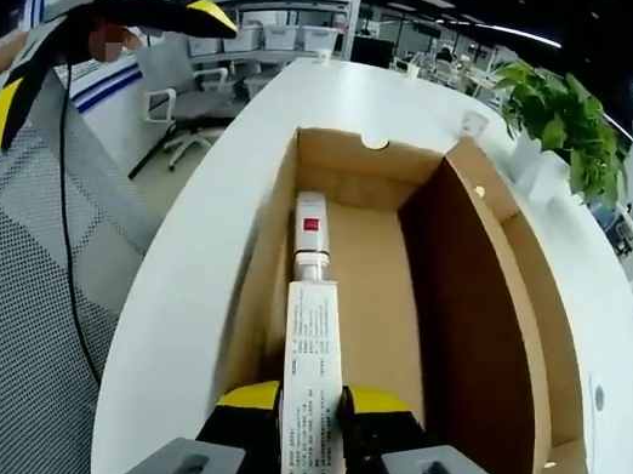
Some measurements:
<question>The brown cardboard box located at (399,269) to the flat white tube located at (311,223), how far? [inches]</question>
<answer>The straight-line distance between the brown cardboard box located at (399,269) and the flat white tube located at (311,223) is 3.8 inches.</answer>
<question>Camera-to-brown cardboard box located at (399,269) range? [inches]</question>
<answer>The brown cardboard box located at (399,269) sits 9.3 inches from the camera.</answer>
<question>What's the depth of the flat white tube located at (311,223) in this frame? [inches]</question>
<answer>From the viewpoint of this photo, the flat white tube located at (311,223) is 8.8 inches away.</answer>
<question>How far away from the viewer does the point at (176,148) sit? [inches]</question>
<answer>The distance from the camera to the point at (176,148) comes out to 70.2 inches.</answer>
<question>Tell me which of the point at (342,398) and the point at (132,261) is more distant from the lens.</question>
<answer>Out of the point at (342,398) and the point at (132,261), the one further from the camera is the point at (132,261).</answer>
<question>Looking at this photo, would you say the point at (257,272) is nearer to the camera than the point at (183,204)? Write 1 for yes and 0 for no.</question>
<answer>1</answer>
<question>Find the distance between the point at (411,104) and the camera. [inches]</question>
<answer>The distance from the camera to the point at (411,104) is 27.2 inches.</answer>
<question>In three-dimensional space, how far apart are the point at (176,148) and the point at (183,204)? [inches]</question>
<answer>Between the point at (176,148) and the point at (183,204), the distance is 76.0 inches.</answer>
